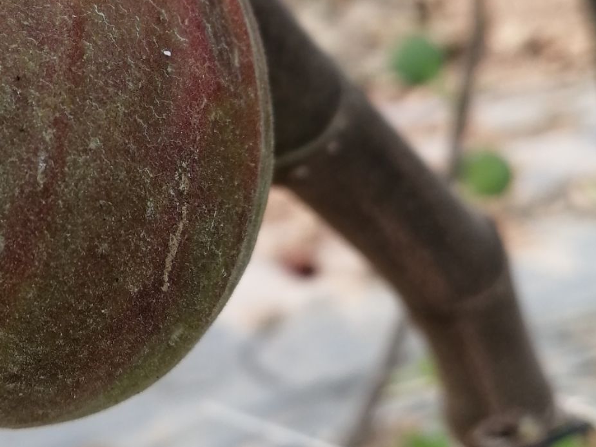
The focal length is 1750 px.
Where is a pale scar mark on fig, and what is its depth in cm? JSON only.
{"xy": [178, 228], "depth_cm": 14.7}
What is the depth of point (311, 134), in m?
0.181
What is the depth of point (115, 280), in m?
0.145
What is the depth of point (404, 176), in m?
0.192
